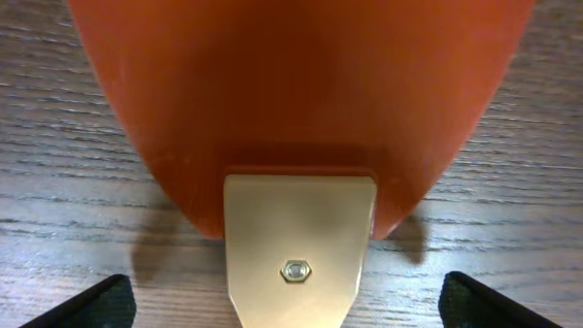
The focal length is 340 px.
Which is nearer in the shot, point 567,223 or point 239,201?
point 239,201

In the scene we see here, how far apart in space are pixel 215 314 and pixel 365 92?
0.08m

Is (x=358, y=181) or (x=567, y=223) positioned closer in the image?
(x=358, y=181)

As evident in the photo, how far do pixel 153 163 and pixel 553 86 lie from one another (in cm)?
10.2

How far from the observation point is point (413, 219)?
0.10 meters

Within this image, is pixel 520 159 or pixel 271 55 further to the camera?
pixel 520 159

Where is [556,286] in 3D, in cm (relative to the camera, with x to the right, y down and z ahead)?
(8.7, 4.0, 10.8)

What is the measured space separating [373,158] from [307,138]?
0.02 meters

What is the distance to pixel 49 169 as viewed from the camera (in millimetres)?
85

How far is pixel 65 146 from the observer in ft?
0.27

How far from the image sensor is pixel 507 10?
0.07 meters

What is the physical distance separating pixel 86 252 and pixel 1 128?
3.8 centimetres

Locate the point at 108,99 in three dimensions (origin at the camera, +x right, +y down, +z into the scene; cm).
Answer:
(-4.2, -1.5, 7.7)

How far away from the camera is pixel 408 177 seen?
8.3 centimetres

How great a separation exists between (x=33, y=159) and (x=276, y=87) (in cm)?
6.5

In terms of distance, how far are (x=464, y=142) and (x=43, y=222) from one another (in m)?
0.11

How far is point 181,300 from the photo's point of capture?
102 millimetres

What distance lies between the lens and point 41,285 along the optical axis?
98mm

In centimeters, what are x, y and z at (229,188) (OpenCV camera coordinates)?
(-1.3, 0.5, 7.1)

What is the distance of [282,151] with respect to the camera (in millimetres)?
77

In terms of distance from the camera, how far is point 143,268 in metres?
0.10
